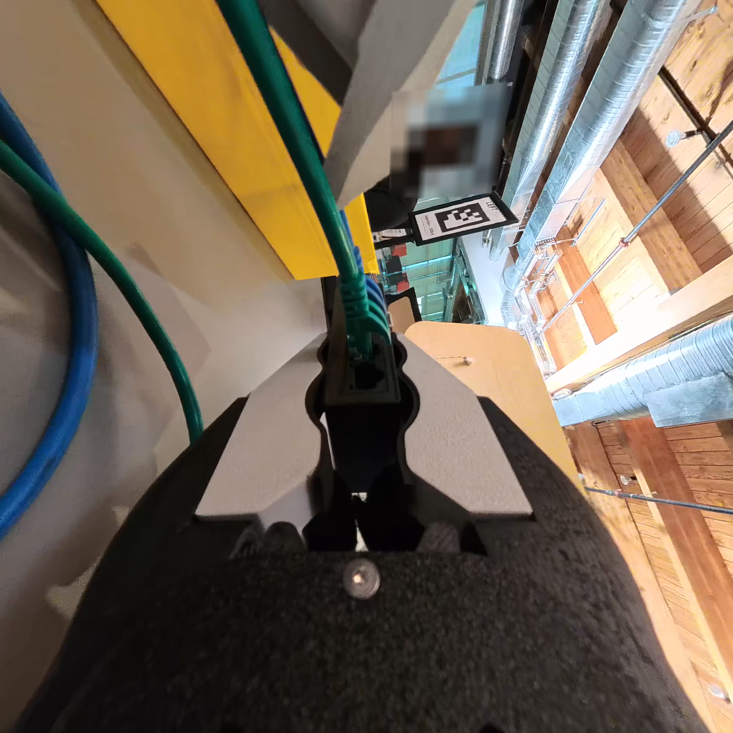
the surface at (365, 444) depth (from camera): 0.102 m
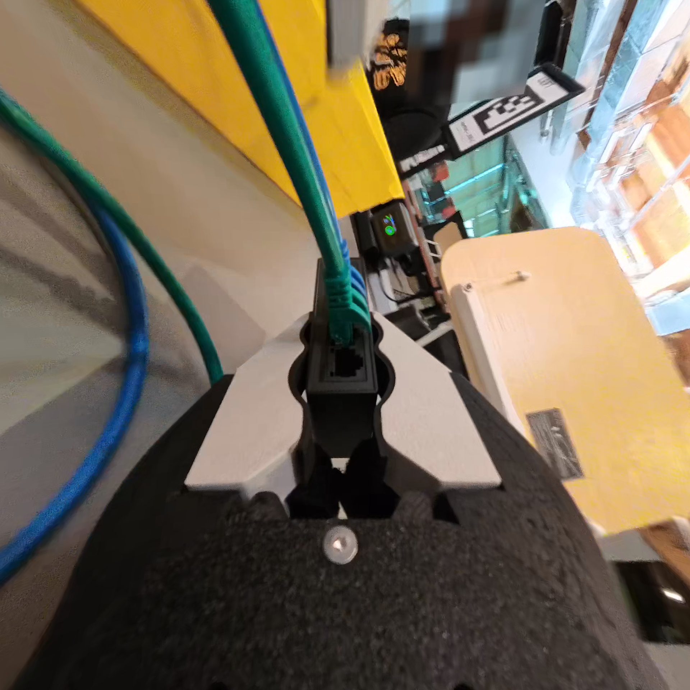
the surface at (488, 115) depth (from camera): 0.858 m
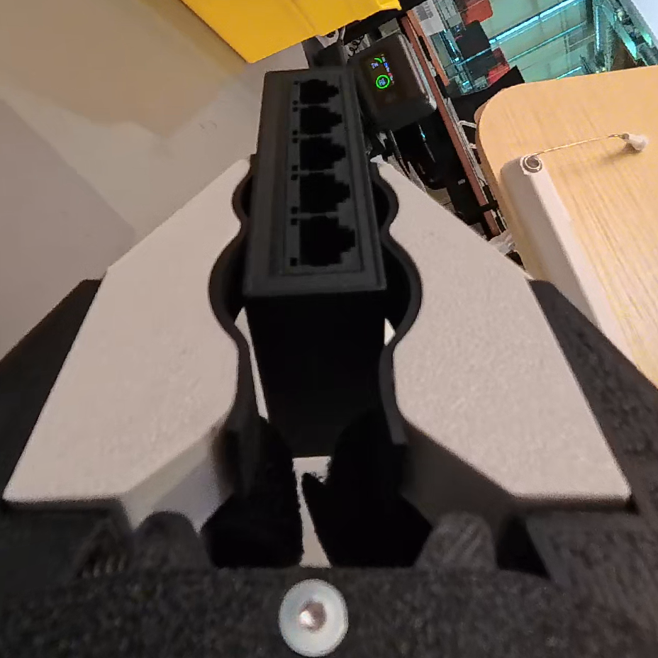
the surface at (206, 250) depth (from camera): 0.100 m
